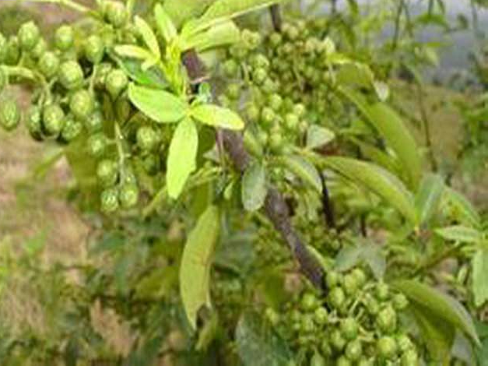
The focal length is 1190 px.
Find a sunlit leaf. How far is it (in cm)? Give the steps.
Position in the image: (198, 263)
Endpoints: (191, 325), (209, 205)
Apparent size = √((209 − 191)² + (325 − 205)²) = 121 px
Real size ≈ 2.3 cm
Depth = focal length × real size / apparent size = 1190 × 2.3 / 121 = 22.6 cm
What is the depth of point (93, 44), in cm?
17.5
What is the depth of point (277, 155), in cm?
20.8
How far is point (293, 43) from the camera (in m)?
0.27
